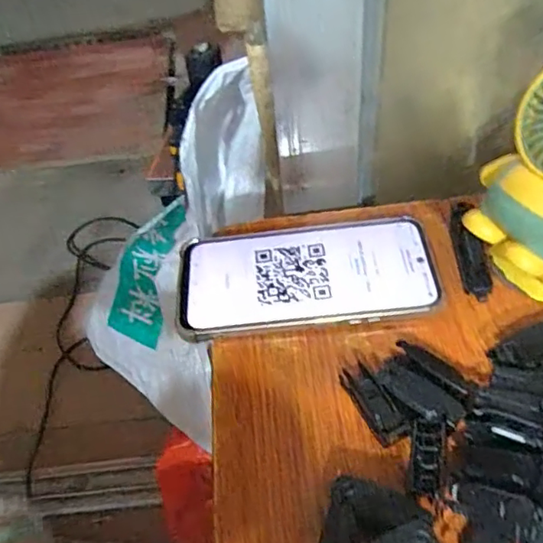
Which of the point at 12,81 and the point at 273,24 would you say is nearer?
the point at 273,24

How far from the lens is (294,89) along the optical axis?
356mm

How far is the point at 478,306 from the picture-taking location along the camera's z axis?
1.141 ft

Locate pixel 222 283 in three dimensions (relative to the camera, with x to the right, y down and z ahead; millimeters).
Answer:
(-33, 8, 366)

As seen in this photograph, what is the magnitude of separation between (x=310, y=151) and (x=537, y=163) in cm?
16.4

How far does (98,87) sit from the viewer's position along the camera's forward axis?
64.93 inches

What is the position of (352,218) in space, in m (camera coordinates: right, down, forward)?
(0.059, -0.038, 0.400)

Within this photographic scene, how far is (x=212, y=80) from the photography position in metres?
0.590

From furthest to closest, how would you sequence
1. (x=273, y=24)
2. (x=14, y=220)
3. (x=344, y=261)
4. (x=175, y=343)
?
(x=14, y=220)
(x=175, y=343)
(x=344, y=261)
(x=273, y=24)

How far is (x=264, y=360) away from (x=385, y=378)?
2.90 inches

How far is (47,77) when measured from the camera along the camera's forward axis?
1702 mm

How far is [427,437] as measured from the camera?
0.282m

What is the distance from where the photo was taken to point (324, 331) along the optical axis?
0.345 meters

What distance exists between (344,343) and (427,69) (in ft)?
1.081

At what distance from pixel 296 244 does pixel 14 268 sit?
1086 mm

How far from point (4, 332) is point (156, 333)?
566mm

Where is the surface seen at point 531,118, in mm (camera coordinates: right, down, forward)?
(129, -76, 274)

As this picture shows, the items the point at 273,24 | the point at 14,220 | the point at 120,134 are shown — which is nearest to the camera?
the point at 273,24

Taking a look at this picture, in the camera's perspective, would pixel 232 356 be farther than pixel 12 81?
No

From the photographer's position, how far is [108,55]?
172.9 cm

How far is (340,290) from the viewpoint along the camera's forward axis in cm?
35.2

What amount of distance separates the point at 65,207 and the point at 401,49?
41.01 inches

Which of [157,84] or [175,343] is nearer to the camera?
[175,343]
